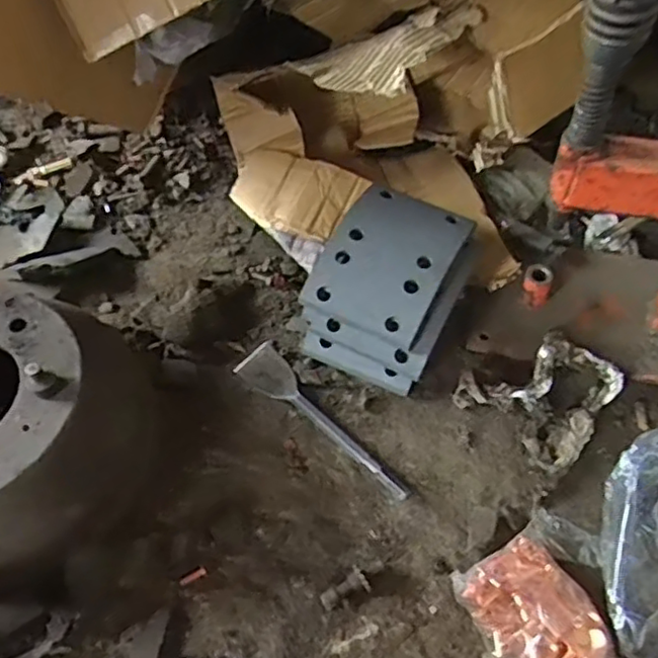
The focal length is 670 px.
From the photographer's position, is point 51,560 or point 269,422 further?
point 269,422

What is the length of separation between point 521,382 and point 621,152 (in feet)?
0.839

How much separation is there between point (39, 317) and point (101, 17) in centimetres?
33.8

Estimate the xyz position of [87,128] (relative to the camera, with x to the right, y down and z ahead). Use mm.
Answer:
(-353, -294, 984)

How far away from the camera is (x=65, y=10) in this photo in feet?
2.409

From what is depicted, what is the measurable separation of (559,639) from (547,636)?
1.0 centimetres

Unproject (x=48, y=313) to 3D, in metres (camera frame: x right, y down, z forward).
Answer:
(-0.274, -0.015, 0.658)

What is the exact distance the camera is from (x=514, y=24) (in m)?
0.747

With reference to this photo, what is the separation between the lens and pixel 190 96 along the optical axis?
982 mm

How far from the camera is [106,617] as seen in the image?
2.131ft

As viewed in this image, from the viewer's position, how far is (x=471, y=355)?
2.532ft

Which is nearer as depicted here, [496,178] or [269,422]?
[269,422]

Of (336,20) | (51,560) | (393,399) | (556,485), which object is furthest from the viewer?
(336,20)

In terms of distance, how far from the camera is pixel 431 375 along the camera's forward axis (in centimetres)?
74.9

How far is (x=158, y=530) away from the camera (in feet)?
2.232

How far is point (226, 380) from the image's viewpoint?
0.761 metres

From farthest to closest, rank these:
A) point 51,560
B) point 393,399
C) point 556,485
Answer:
point 393,399
point 556,485
point 51,560

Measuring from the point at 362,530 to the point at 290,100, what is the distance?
1.865 ft

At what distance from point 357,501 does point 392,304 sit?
0.206 metres

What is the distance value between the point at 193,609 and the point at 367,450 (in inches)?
9.05

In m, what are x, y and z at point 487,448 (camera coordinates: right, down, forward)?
(0.166, 0.126, 0.706)

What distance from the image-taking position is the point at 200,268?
2.807 ft

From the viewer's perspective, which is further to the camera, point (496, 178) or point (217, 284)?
point (496, 178)
